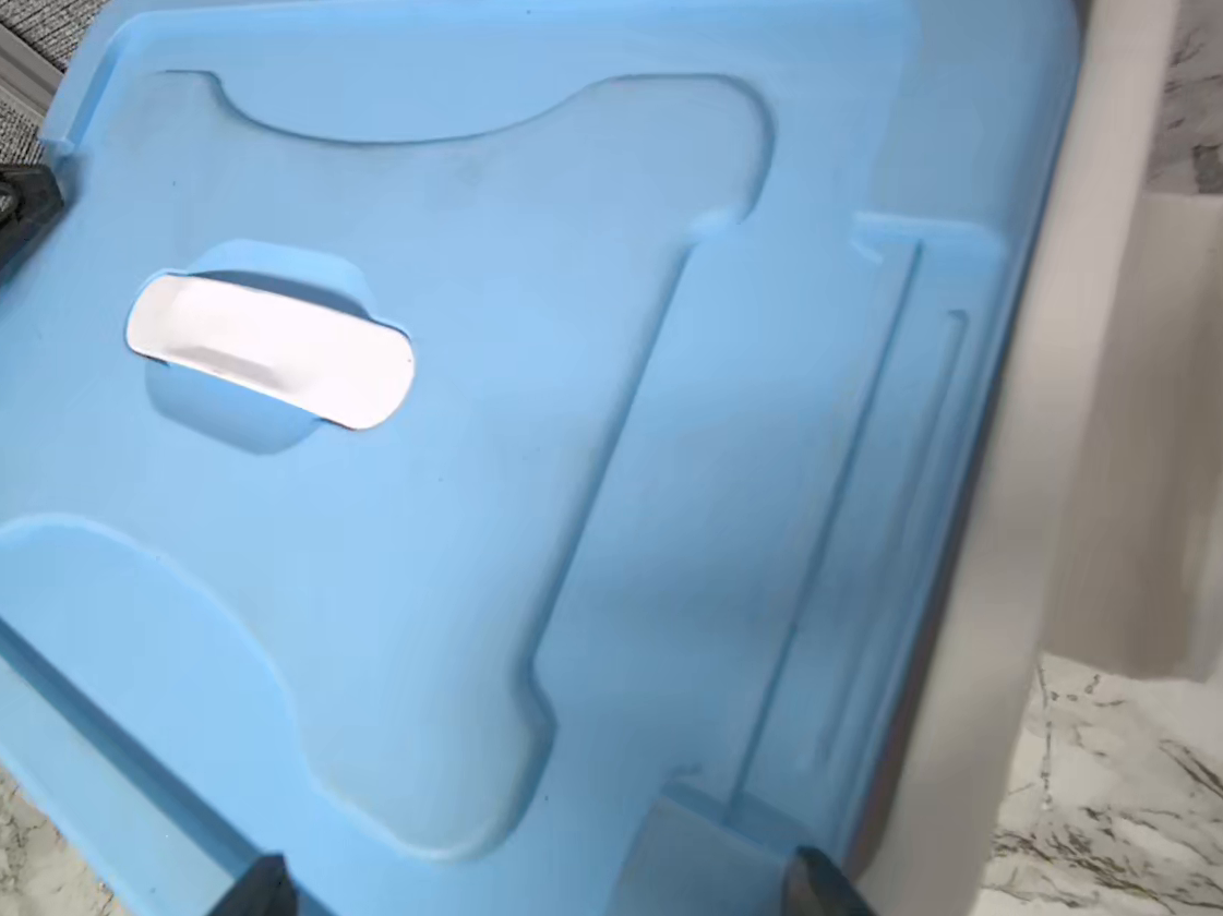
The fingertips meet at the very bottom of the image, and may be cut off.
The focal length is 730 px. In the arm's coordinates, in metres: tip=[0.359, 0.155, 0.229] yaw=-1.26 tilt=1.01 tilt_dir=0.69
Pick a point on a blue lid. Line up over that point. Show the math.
Blue lid: pixel (491, 651)
Going straight down, the gripper lands at: (598, 891)
Offset right in the image ≈ -0.017 m
Offset up in the image ≈ 0.037 m
Image right, in the arm's axes = (cos(yaw), sin(yaw)) = (cos(-1.26), sin(-1.26)) = (0.306, -0.952)
Image up, in the arm's axes = (-sin(yaw), cos(yaw)) = (0.952, 0.306)
Move = offset right × image right + offset up × image up = -0.017 × (0.306, -0.952) + 0.037 × (0.952, 0.306) = (0.030, 0.028) m
Goal = tip + move = (0.359, 0.155) + (0.030, 0.028) = (0.389, 0.183) m
Distance to move = √(0.030² + 0.028²) = 0.041 m
Already lined up (within 0.02 m)? 0.041 ≥ 0.02, so no
